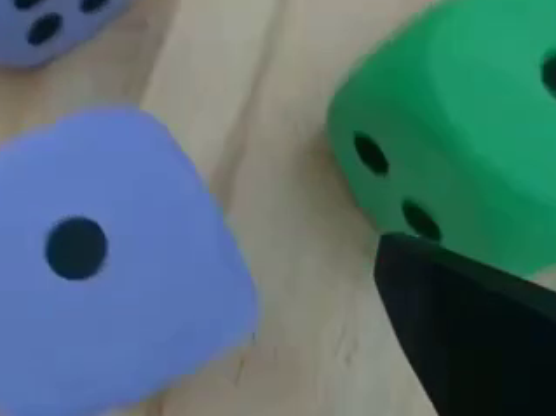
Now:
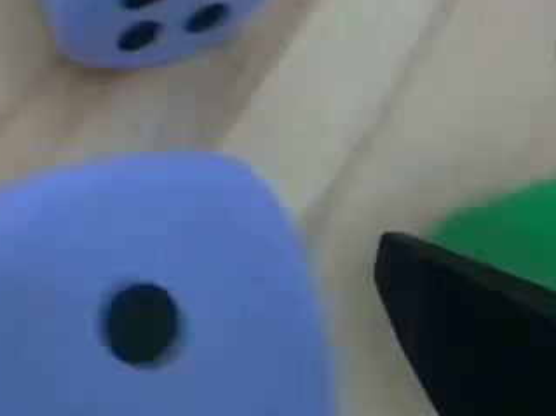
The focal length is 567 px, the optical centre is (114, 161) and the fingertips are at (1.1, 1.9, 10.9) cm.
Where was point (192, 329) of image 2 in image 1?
[115, 243]
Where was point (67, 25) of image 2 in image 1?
out of view
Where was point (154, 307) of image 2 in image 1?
[84, 233]
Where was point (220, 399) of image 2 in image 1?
[146, 286]
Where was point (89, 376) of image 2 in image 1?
[48, 295]
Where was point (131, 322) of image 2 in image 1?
[69, 249]
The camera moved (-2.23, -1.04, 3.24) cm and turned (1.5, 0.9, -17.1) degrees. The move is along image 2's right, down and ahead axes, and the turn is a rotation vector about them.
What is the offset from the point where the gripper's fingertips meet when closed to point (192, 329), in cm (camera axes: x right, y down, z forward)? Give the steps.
In image 1: (115, 243)
Lens distortion: small
With the camera's turn undone = (115, 243) rotated by (-1.5, -0.9, 17.1) degrees = (80, 253)
Disparity in x = 80 - 192 = -112 px
Pixels from centre = 80 - 114 = -34 px
Depth = (focal length × move right - pixels from centre × move ahead) / disparity = (567 × (-2.23) - (-34) × 3.24) / (-112) = (-1264.41 - (-110.16)) / (-112) = -1154.25 / (-112) = 10.3 cm
Right of the camera = (x - centre x) × depth / focal length = (192 - 114) × 10.3 / 567 = 1.4 cm
Down from the camera = (y - centre y) × depth / focal length = (329 - 161) × 10.3 / 567 = 3.1 cm
From the fingertips = (right, down, depth) - fingertips = (1.4, 3.1, 10.3) - (1.1, 1.9, 10.9) = (0.3, 1.2, -0.6) cm
Would closing now pinch that exact spot? yes
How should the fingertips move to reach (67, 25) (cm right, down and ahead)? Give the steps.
In image 1: out of view, so can't triangulate
Depth ≈ 18.4 cm
Right of the camera = (x - centre x) × depth / focal length = (67 - 114) × 18.4 / 567 = -1.5 cm
Down from the camera = (y - centre y) × depth / focal length = (25 - 161) × 18.4 / 567 = -4.4 cm
From the fingertips = (right, down, depth) - fingertips = (-1.5, -4.4, 18.4) - (1.1, 1.9, 10.9) = (-2.6, -6.3, 7.5) cm
Would closing now pinch that exact spot? no
